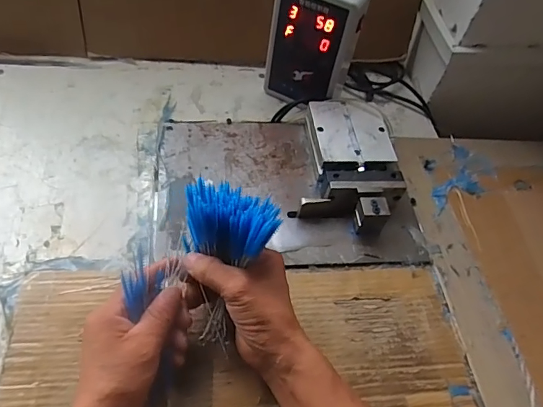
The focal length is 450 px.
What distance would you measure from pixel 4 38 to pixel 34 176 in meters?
0.29

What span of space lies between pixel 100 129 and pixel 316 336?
1.313 feet

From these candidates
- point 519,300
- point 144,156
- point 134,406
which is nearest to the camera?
point 134,406

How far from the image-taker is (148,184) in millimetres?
554

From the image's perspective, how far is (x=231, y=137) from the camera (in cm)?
60.6

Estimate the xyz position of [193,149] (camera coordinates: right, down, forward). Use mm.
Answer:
(-105, -72, 584)

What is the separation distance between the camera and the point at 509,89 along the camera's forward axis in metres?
0.70

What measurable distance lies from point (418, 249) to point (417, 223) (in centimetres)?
4.1

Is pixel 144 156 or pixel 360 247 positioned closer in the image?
pixel 360 247

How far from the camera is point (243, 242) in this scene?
385mm

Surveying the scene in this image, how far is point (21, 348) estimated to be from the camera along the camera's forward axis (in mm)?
416

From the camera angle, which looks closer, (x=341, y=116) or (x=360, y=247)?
(x=360, y=247)

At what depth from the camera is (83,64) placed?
2.243ft

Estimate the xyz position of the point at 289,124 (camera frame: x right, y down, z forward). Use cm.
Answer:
(2.4, -11.4, 64.4)

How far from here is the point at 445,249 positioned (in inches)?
21.41

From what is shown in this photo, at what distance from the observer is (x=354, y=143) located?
572mm

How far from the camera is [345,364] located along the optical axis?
45.0 centimetres

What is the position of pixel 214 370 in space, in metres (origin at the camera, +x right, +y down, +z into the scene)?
(-0.056, 0.160, 0.427)

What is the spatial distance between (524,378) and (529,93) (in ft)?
1.39

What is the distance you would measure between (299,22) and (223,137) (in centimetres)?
17.8

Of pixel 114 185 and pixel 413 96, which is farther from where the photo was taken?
pixel 413 96

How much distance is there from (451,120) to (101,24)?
1.996 feet

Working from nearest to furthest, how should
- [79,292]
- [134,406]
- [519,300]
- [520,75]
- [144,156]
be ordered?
1. [134,406]
2. [79,292]
3. [519,300]
4. [144,156]
5. [520,75]
